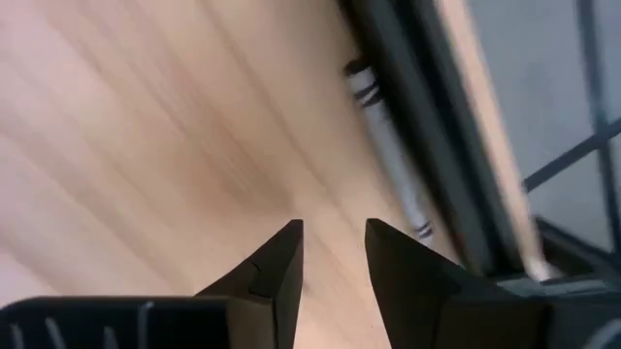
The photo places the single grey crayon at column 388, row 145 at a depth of 12.1 centimeters.
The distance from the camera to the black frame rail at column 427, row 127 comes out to 10.8 centimeters.
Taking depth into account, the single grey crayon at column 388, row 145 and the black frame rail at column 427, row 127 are 1.7 centimeters apart.
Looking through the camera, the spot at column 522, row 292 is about 13.5 centimeters away.
